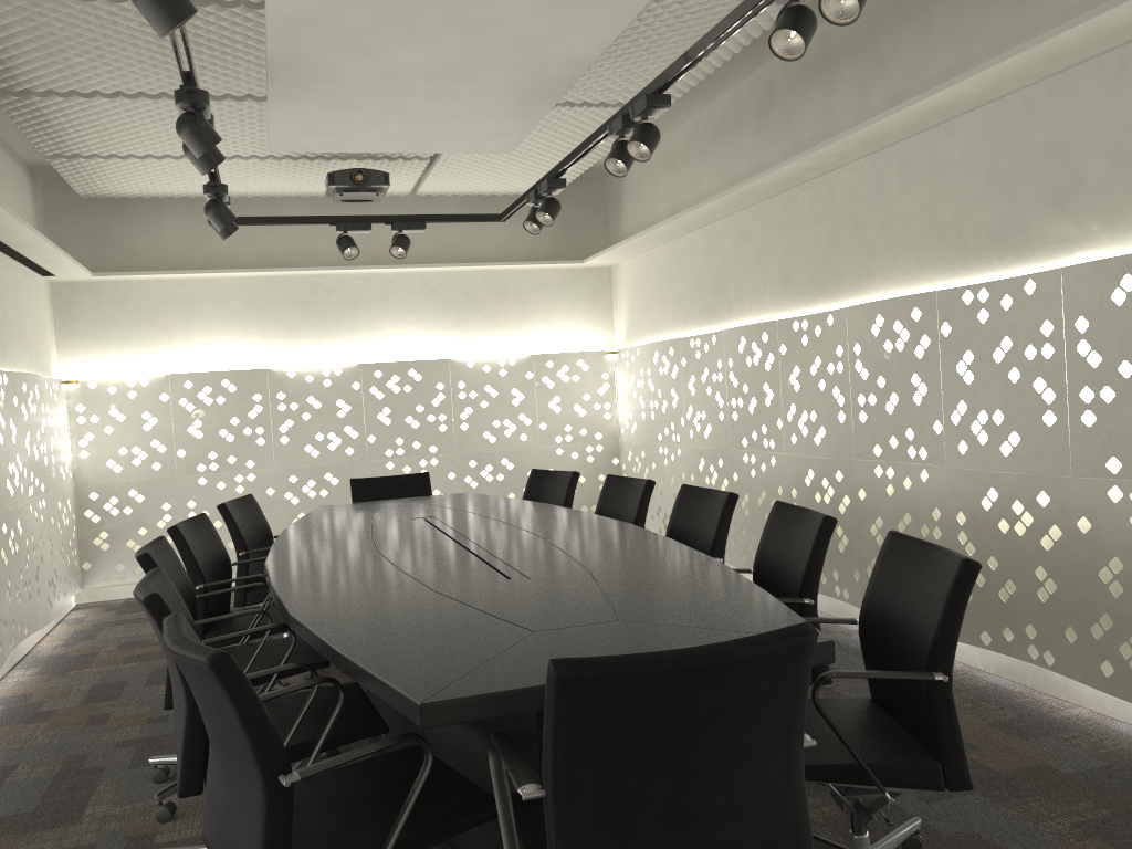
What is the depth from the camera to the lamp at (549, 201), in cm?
438.1
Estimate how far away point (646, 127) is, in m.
3.186
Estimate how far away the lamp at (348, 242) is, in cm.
502.6
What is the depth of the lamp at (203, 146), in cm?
308.9
